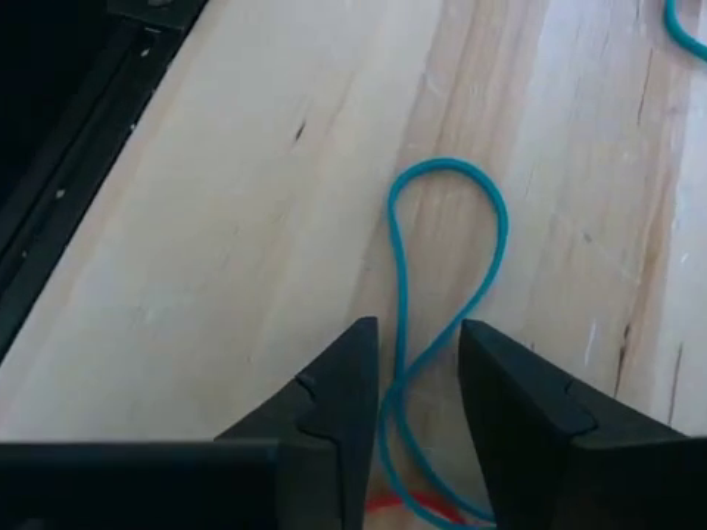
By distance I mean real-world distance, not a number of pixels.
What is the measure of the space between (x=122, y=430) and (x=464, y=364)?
0.074 meters

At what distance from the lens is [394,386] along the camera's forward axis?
0.109 metres

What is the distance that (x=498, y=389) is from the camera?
8.0 cm

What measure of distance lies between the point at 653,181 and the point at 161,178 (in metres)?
0.126

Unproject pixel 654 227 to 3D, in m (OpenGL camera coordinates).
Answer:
(0.078, 0.010, -0.119)

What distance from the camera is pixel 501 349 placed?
0.086 metres

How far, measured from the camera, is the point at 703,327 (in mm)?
112

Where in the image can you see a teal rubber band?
[447, 258]

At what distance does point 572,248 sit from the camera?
0.117m

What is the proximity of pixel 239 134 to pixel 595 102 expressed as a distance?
0.314ft

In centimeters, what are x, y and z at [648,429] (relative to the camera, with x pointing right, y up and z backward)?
(3.8, -2.1, -6.0)

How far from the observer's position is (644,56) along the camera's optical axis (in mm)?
130

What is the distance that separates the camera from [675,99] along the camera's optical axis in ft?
0.418

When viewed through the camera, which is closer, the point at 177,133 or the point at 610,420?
the point at 610,420

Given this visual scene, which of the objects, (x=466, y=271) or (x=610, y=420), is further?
(x=466, y=271)

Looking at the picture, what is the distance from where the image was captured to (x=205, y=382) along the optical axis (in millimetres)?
108

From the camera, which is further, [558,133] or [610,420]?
[558,133]

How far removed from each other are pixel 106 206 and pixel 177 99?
0.107ft
